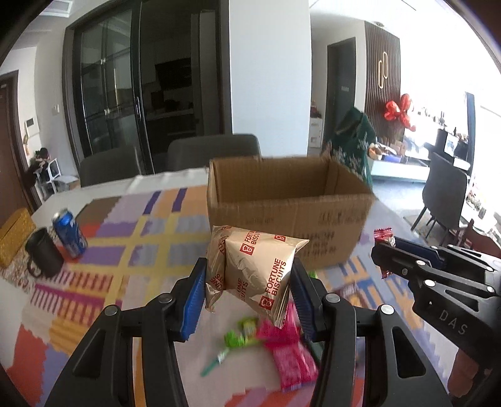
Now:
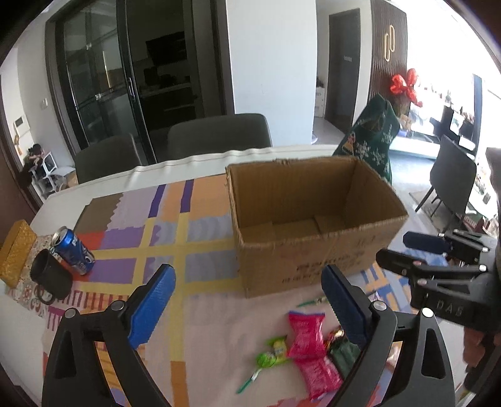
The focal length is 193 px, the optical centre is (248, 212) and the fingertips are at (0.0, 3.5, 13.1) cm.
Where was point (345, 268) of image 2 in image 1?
[318, 254]
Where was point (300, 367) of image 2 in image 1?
[271, 351]
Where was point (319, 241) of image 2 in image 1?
[280, 209]
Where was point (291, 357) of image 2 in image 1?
[261, 339]
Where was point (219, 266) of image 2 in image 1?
[199, 254]
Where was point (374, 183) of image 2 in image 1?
[345, 176]
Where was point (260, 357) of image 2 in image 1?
[227, 333]
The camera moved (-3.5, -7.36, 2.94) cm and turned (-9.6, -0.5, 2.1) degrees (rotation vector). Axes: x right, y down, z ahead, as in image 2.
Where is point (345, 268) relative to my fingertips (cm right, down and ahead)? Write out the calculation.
Same point in image 1: (318, 254)
Lens distortion: too large to triangulate
Depth ≈ 26.2 cm
Right of the camera ≈ 15.0 cm
Down from the camera ≈ 8.6 cm
From the fingertips = (right, down, depth) - fingertips = (15.0, 8.6, 26.2) - (0.0, 3.5, 13.1) = (15.0, 5.1, 13.1) cm
Between the fingers? no
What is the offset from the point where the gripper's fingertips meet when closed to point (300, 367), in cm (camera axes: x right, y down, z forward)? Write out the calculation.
Same point in image 1: (271, 351)
Lens distortion: too large to triangulate
Depth ≈ 19.4 cm
Right of the camera ≈ 7.2 cm
Down from the camera ≈ 21.3 cm
From the fingertips = (right, down, depth) - fingertips = (7.2, 21.3, 19.4) - (0.0, 3.5, 13.1) = (7.2, 17.8, 6.3) cm
Between the fingers? no
